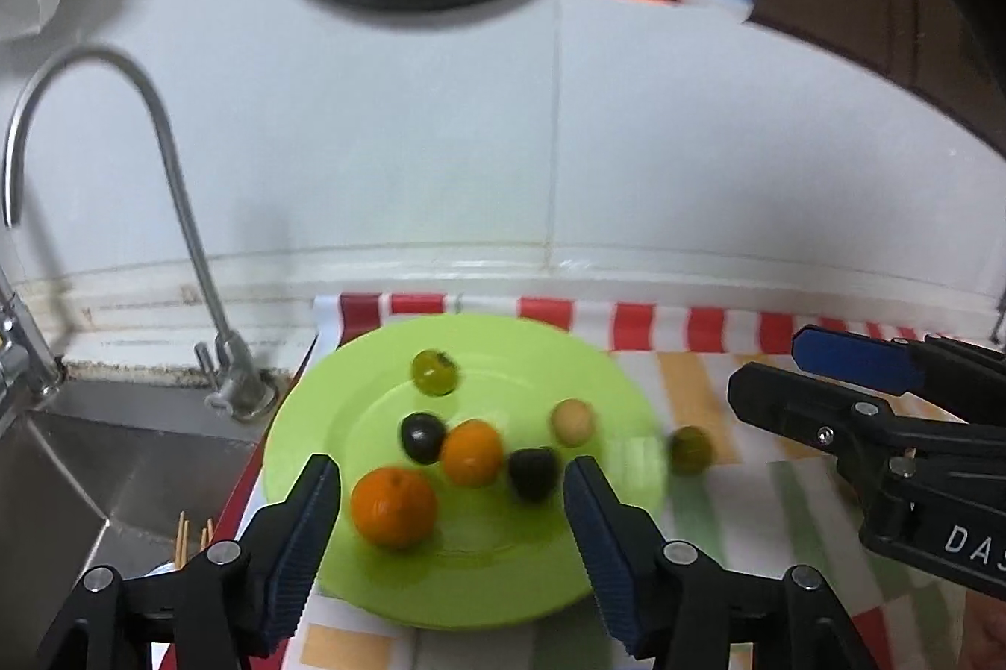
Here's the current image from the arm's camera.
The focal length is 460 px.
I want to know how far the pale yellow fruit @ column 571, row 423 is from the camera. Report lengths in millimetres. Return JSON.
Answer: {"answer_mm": 244}
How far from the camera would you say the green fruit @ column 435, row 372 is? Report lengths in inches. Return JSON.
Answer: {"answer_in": 10.9}
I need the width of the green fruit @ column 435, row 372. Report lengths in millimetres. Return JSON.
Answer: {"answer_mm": 30}
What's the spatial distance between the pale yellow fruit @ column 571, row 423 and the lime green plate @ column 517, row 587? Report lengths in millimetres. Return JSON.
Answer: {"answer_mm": 97}
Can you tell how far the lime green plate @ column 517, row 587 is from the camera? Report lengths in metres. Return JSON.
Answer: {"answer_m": 0.179}
